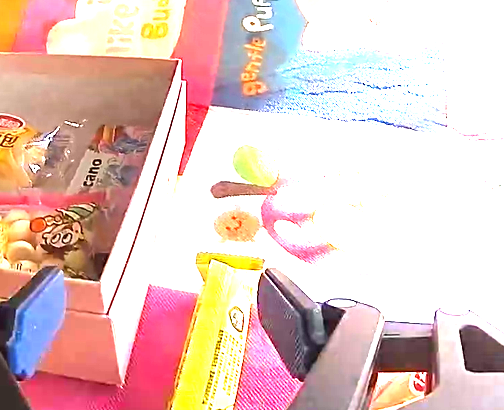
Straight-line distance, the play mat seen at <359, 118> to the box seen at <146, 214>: 235 mm.
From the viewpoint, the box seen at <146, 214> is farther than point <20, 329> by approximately 142 mm.
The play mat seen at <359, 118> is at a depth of 407 mm.
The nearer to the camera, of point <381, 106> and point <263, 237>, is point <263, 237>.
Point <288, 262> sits 288 mm from the camera.
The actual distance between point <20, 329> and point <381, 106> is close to 371 mm.
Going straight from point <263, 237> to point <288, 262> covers 23 mm.
